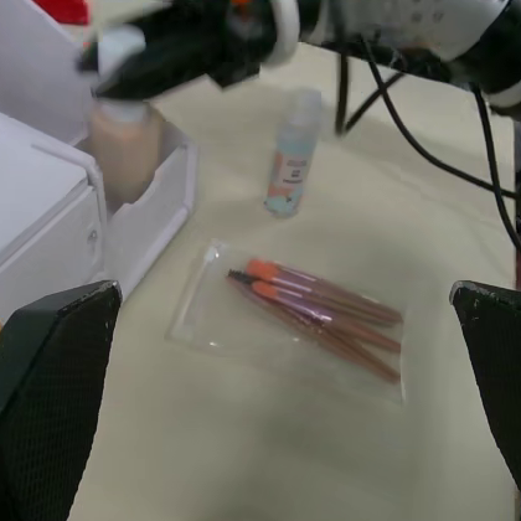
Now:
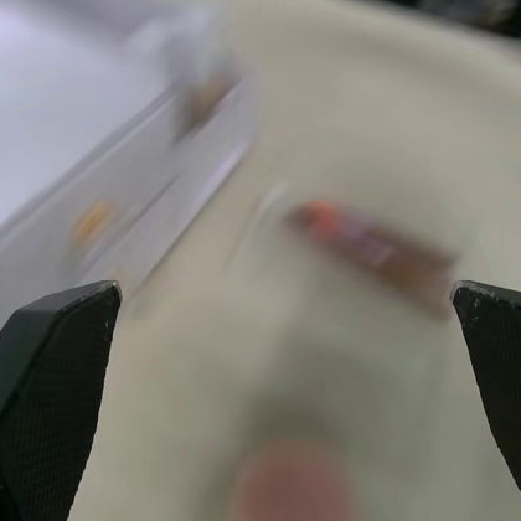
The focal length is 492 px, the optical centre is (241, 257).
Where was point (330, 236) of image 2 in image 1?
[278, 293]
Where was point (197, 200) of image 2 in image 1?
[140, 262]
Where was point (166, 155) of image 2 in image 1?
[103, 230]
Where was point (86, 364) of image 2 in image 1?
on the gripper
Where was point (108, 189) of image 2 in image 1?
[39, 278]
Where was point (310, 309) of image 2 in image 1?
[261, 372]
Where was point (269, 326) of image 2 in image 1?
[220, 395]
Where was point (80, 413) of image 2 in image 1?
on the gripper
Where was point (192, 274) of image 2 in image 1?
[138, 341]
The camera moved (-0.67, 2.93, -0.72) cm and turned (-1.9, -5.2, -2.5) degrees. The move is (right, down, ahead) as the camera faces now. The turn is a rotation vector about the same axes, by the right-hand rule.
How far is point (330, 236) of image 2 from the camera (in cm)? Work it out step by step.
In image 1: (278, 293)
Lens distortion: small
Corrected for the turn = (278, 293) rotated by (1.9, 5.2, 2.5) degrees = (322, 280)
Parallax in y = 280 - 236 = 44 px
Pixels from centre = 280 - 257 = 23 px
Depth = (focal length × move down - pixels from centre × move ahead) / parallax = (492 × 2.93 - 23 × (-0.72)) / 44 = (1441.56 - (-16.56)) / 44 = 1458.12 / 44 = 33.1 cm
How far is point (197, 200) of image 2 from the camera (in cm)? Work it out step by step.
In image 1: (140, 262)
Lens distortion: small
Corrected for the turn = (140, 262) rotated by (1.9, 5.2, 2.5) degrees = (186, 242)
Parallax in y = 242 - 200 = 42 px
Pixels from centre = 242 - 257 = -15 px
Depth = (focal length × move down - pixels from centre × move ahead) / parallax = (492 × 2.93 - (-15) × (-0.72)) / 42 = (1441.56 - 10.8) / 42 = 1430.76 / 42 = 34.1 cm
